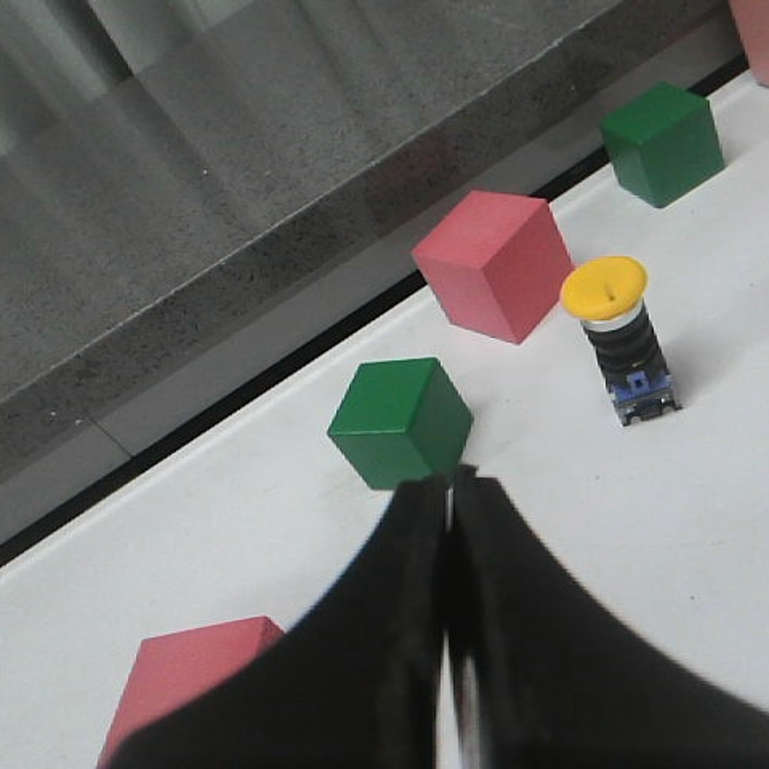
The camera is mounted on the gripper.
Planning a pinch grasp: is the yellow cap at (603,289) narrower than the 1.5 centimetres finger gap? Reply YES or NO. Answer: NO.
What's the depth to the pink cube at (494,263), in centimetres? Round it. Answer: 42 centimetres.
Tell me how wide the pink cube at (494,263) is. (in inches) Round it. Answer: 4 inches.
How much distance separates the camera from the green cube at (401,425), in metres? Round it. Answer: 0.37 metres.
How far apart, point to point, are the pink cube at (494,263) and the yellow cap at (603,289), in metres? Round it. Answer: 0.10 metres.
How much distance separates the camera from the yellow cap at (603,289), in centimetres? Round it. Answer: 33 centimetres.
